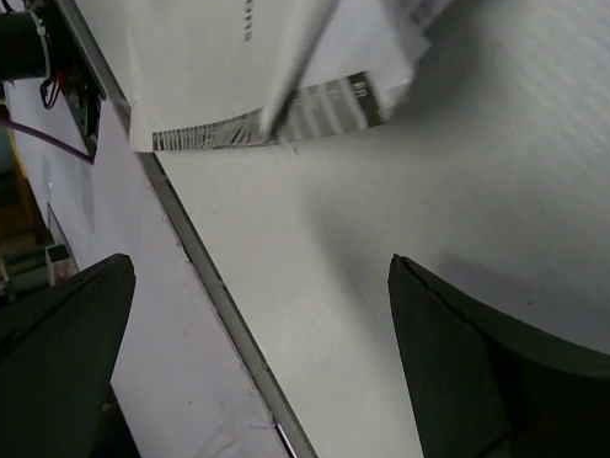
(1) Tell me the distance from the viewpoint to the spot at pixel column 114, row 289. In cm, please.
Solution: That's 13.1 centimetres.
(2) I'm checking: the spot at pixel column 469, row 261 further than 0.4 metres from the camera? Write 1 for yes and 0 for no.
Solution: 0
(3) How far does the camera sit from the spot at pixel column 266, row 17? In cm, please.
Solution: I'd say 17.6 centimetres.
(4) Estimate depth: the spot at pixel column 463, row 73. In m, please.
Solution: About 0.136 metres from the camera.
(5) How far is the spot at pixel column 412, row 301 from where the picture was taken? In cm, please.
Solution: Its depth is about 12.9 centimetres.
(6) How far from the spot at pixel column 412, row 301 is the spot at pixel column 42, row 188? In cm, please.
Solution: My estimate is 93.6 centimetres.
